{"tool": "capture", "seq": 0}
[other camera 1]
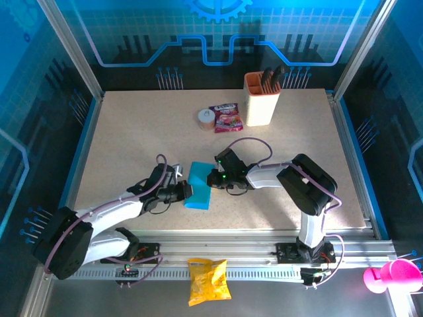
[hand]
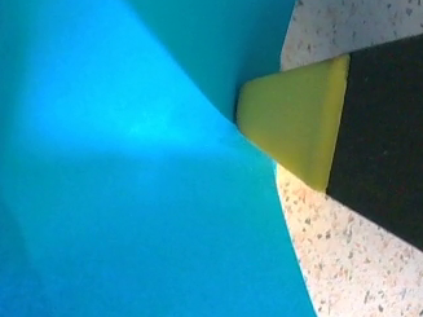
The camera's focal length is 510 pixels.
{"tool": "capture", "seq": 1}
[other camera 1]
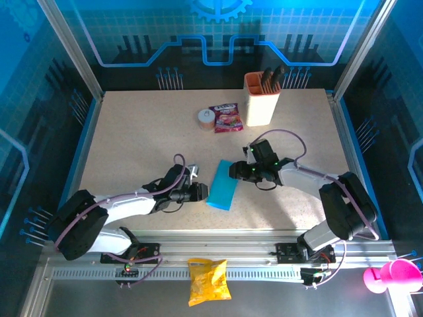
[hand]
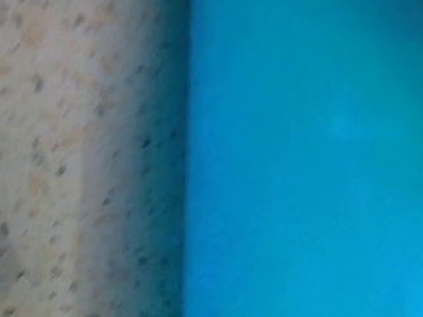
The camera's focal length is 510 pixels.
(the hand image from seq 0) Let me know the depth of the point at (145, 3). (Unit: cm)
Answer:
13.7 cm
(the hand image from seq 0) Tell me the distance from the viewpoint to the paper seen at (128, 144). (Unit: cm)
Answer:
13.0 cm
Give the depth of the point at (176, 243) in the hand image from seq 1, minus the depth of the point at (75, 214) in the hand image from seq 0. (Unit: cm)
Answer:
2.0 cm
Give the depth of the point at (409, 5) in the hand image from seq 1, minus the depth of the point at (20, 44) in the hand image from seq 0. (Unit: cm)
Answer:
5.6 cm
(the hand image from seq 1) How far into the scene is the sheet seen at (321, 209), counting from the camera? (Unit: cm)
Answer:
14.4 cm
